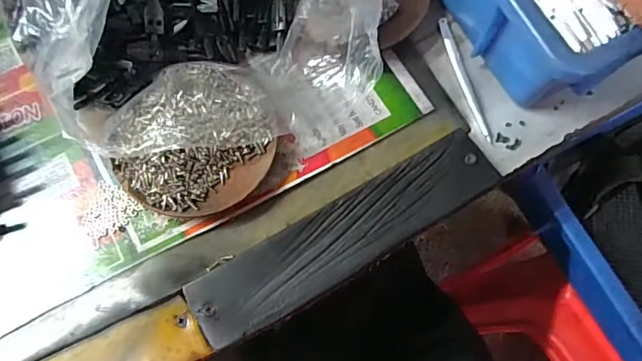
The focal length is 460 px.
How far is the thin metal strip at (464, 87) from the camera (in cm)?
35.2
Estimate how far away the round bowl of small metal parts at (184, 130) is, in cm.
32.0
